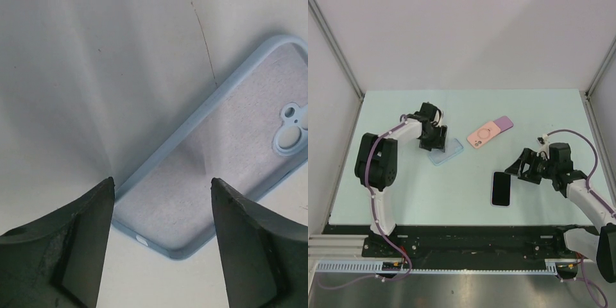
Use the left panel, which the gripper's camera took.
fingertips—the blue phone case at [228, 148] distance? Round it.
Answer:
5 centimeters
